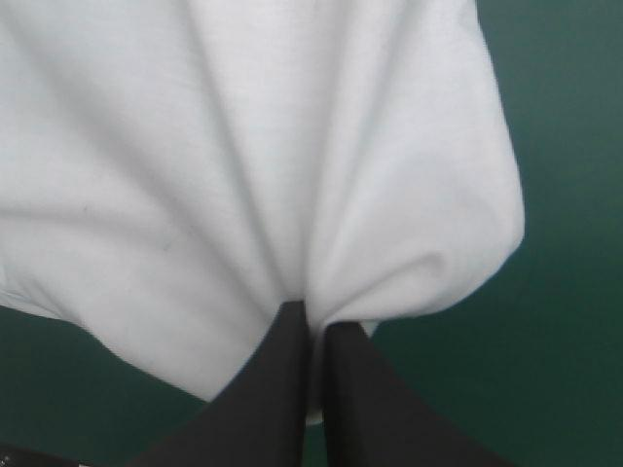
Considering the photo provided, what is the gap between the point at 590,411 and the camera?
190 millimetres

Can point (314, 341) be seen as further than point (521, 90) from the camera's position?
No

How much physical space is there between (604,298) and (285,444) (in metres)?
0.156

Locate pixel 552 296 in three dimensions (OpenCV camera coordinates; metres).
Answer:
(0.089, 0.032, 0.179)

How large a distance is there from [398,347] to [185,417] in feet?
0.362

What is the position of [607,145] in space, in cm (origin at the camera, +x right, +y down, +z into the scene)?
(9.8, -2.1, 16.0)

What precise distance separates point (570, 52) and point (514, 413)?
140 millimetres

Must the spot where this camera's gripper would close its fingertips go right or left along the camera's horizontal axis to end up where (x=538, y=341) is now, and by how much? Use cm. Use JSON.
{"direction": "right", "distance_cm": 8.6}

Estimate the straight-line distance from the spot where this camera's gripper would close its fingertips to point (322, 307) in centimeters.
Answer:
1.6

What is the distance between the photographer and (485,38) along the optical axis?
158mm

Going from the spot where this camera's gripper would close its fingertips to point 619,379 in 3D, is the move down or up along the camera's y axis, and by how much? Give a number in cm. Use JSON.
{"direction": "down", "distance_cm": 3.2}

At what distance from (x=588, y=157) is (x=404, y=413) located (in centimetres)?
12.8

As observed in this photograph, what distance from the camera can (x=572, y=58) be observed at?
0.154 metres

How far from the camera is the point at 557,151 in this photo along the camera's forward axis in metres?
0.163

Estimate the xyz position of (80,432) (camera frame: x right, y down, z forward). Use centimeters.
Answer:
(-11.9, 11.5, 25.1)

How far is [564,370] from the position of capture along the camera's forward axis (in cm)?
18.7

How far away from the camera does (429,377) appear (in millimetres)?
200

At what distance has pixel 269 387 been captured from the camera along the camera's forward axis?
0.080 metres

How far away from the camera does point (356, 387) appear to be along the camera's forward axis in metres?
0.081

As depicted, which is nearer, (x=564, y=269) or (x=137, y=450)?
(x=564, y=269)

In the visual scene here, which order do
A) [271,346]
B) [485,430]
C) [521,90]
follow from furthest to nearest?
1. [485,430]
2. [521,90]
3. [271,346]

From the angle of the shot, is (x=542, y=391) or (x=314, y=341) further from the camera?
(x=542, y=391)

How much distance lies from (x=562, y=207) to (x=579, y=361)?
63mm

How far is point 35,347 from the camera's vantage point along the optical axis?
9.26 inches

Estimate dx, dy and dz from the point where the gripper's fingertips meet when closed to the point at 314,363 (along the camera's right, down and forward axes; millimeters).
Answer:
(0, 3, -11)

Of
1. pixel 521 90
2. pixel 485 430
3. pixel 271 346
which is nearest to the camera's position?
pixel 271 346
